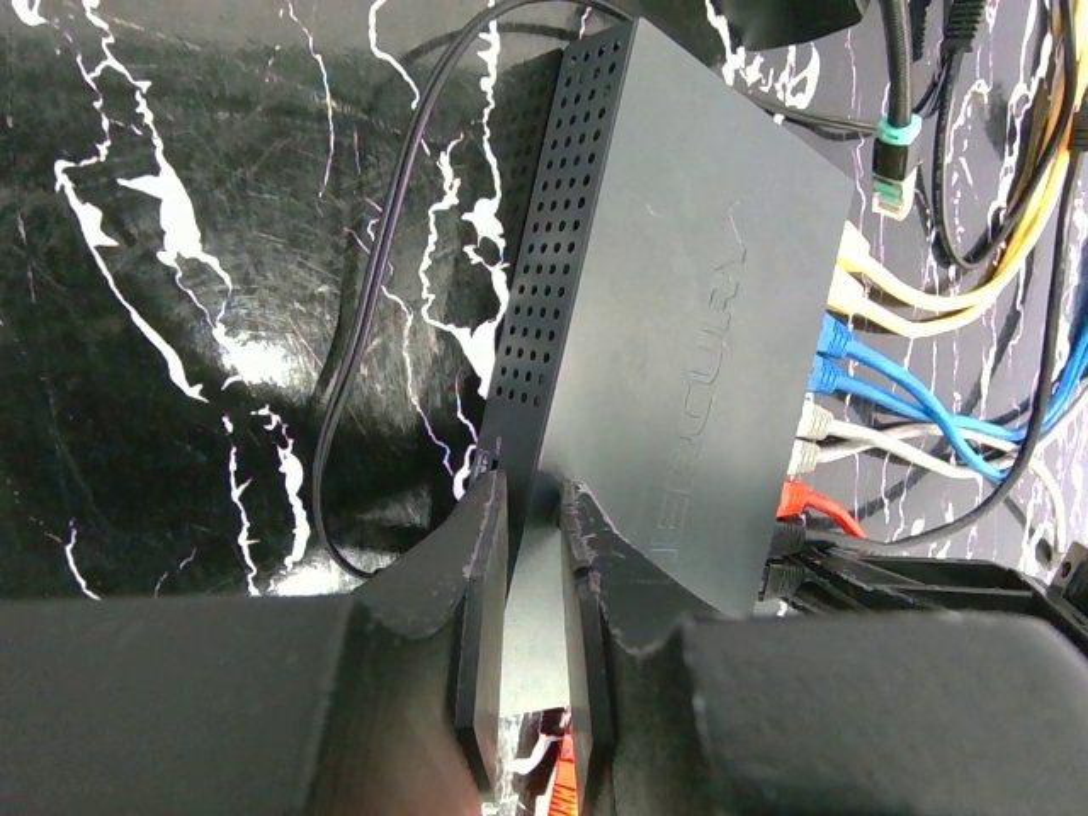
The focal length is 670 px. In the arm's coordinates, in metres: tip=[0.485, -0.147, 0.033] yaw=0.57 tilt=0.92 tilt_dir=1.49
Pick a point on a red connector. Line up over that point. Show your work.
Red connector: at (799, 497)
Spot straight below the gripper: (538, 499)
Error right in the image ≈ 0.121 m
Error up in the image ≈ -0.023 m
Image right, in the arm's axes = (cos(yaw), sin(yaw)) = (cos(0.57), sin(0.57)) = (0.842, 0.540)
Image up, in the arm's axes = (-sin(yaw), cos(yaw)) = (-0.540, 0.842)
Move = error right × image right + error up × image up = 0.121 × (0.842, 0.540) + (-0.023) × (-0.540, 0.842) = (0.114, 0.046) m
New position = tip + move = (0.485, -0.147) + (0.114, 0.046) = (0.599, -0.101) m
Distance to move = √(0.114² + 0.046²) = 0.123 m
Lined up before the move (within 0.02 m)? 0.123 ≥ 0.02, so no
